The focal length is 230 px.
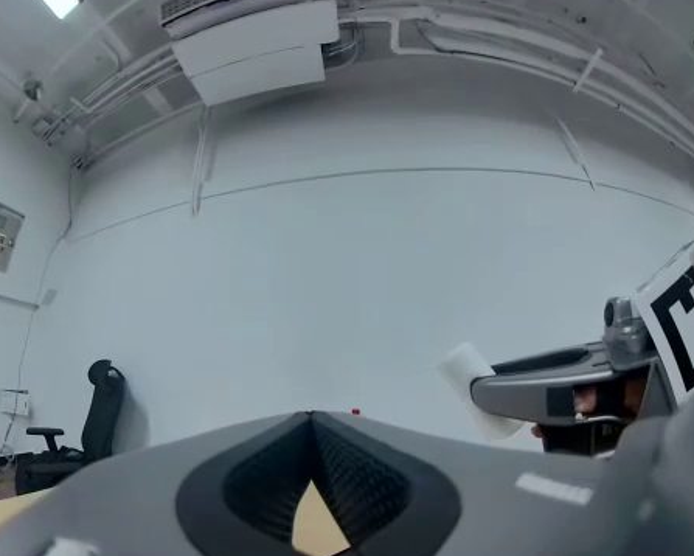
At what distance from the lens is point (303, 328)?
1.034 m

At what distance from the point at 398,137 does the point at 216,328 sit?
1.583m

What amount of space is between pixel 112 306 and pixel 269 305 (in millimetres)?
1197

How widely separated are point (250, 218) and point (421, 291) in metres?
0.989

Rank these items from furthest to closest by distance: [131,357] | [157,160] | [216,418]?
[157,160], [131,357], [216,418]

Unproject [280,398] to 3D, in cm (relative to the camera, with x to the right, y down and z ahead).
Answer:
(-28.9, 53.8, 93.2)

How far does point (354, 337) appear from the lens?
101.3 centimetres

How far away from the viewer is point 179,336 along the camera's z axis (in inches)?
40.93

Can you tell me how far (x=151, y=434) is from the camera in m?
0.859

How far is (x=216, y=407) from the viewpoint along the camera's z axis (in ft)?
3.014

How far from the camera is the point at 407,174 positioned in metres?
1.302

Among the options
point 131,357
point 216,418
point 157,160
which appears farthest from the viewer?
point 157,160

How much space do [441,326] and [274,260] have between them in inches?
34.05

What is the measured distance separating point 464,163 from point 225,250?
150.0 cm

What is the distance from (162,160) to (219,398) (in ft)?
6.407

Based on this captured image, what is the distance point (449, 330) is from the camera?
1.010 metres

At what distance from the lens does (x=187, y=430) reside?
0.875 meters

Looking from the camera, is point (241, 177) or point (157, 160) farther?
point (157, 160)

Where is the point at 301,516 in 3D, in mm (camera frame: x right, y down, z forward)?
(-101, 658, 453)

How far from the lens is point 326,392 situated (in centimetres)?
93.8

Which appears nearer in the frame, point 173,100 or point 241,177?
point 241,177

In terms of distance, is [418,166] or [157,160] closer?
[418,166]

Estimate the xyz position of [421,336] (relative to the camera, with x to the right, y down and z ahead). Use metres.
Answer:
(0.332, 0.252, 1.005)
